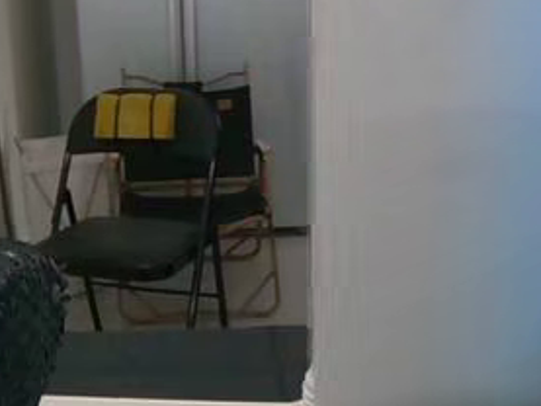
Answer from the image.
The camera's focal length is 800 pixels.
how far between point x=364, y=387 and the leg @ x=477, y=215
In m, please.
0.021
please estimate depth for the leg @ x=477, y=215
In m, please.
0.073
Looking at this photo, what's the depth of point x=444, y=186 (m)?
0.073
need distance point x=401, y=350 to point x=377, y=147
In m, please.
0.020
